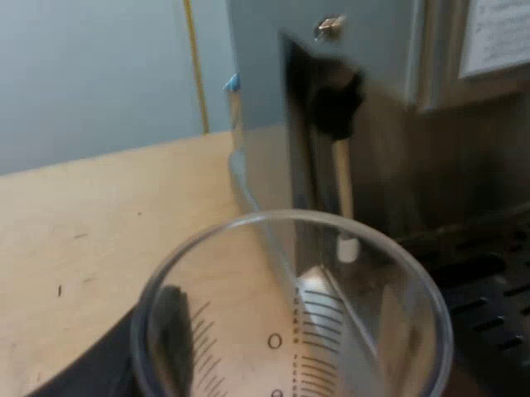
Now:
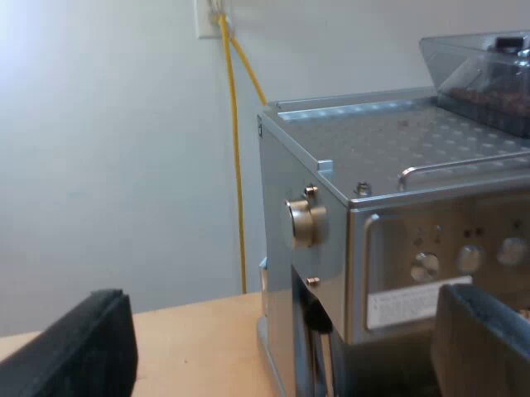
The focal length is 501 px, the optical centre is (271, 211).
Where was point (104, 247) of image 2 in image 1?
[32, 98]
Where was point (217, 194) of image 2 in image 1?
[166, 25]
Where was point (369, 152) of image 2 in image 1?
out of view
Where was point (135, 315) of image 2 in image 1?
[69, 164]
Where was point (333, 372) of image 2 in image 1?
[349, 199]
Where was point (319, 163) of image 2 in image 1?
out of view
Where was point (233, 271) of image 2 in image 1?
[194, 124]
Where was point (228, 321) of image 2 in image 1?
[192, 165]
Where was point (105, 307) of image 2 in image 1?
on the gripper
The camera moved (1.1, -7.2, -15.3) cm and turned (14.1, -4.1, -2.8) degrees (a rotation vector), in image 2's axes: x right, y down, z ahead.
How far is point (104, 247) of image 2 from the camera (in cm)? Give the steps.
Match in image 1: (32, 98)
Lens distortion: small
Corrected for the turn = (32, 98) rotated by (-14.1, 4.1, 2.8) degrees = (83, 215)
Disparity in y = 215 - 247 = -32 px
Pixels from centre = 215 - 211 = 4 px
Depth = (focal length * move down - pixels from centre * move ahead) / disparity = (501 * (-7.2) - 4 * (-15.3)) / (-32) = (-3607.2 - (-61.2)) / (-32) = -3546 / (-32) = 110.8 cm
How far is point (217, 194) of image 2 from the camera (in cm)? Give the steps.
Match in image 1: (166, 25)
Lens distortion: small
Corrected for the turn = (166, 25) rotated by (-14.1, 4.1, 2.8) degrees = (214, 154)
Disparity in y = 154 - 194 = -40 px
Pixels from centre = 154 - 211 = -57 px
Depth = (focal length * move down - pixels from centre * move ahead) / disparity = (501 * (-7.2) - (-57) * (-15.3)) / (-40) = (-3607.2 - 872.1) / (-40) = -4479.3 / (-40) = 112.0 cm
